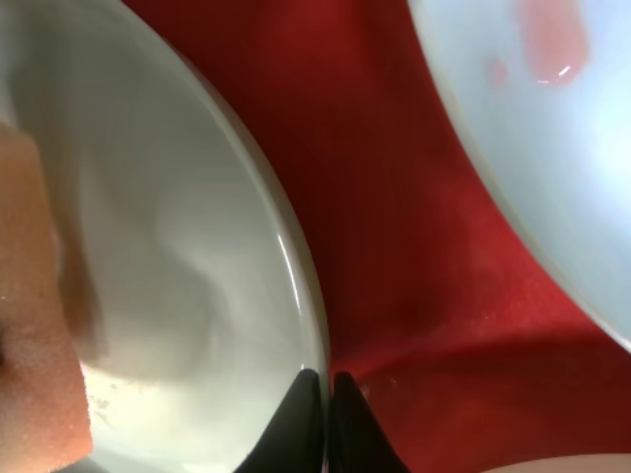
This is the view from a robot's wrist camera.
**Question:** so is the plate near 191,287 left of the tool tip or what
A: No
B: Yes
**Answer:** B

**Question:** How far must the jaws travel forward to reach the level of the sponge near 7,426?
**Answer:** 0.6 centimeters.

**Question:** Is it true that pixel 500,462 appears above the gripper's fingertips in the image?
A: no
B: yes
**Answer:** A

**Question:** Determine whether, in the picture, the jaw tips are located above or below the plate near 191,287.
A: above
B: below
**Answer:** B

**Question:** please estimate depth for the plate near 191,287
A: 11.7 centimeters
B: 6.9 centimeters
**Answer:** A

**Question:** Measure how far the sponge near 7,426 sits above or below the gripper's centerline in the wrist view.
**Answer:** Down by 1.9 centimeters.

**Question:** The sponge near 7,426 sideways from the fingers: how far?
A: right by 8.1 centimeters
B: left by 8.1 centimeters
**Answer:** B

